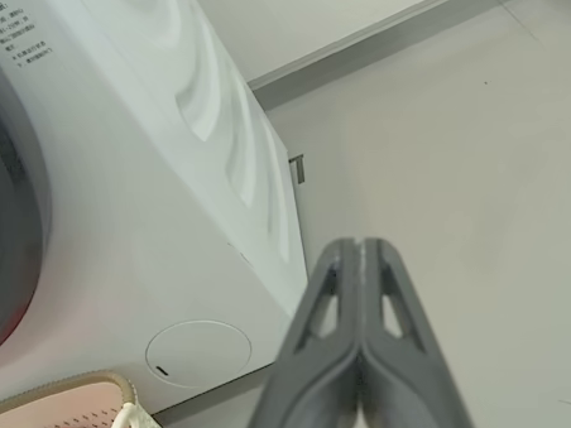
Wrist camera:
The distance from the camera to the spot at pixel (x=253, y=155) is 83.3 centimetres.
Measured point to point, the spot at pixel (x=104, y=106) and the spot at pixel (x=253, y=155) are 34.0 centimetres apart.
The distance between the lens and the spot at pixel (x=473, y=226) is 74.3 centimetres.
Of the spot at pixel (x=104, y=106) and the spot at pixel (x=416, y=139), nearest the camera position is the spot at pixel (x=104, y=106).
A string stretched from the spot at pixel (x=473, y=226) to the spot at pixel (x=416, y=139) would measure 24.1 centimetres.
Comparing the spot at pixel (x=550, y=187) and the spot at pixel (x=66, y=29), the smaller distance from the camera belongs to the spot at pixel (x=66, y=29).
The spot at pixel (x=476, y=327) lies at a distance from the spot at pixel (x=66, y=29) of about 46.2 centimetres.
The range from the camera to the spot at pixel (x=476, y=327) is 62.9 centimetres.
